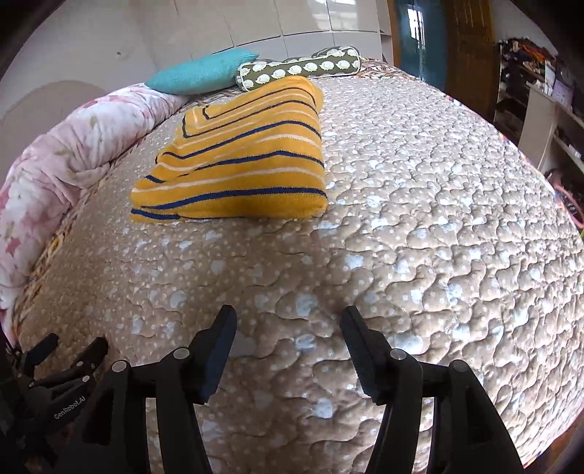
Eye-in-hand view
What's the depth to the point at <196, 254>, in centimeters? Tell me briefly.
The point at <196, 254> appears at a camera distance of 17.3 centimeters.
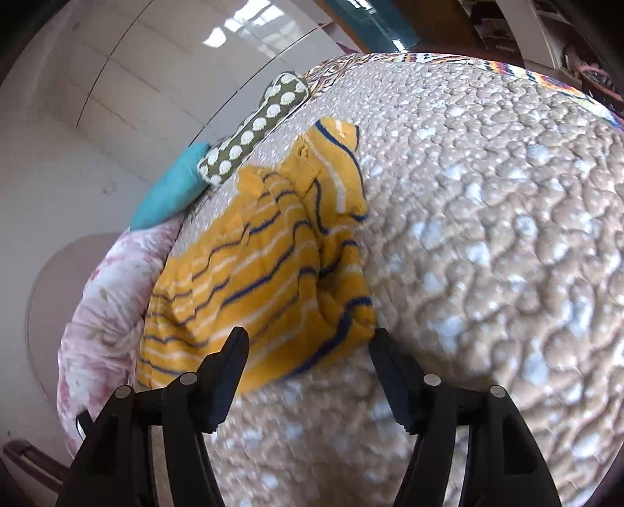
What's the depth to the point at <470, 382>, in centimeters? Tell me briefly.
The point at <470, 382> appears at a camera distance of 7.4 centimeters.
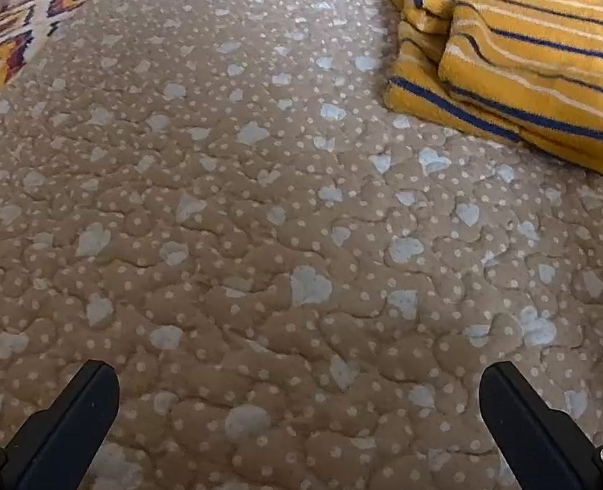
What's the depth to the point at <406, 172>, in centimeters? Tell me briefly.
The point at <406, 172> appears at a camera distance of 20.3 centimeters.
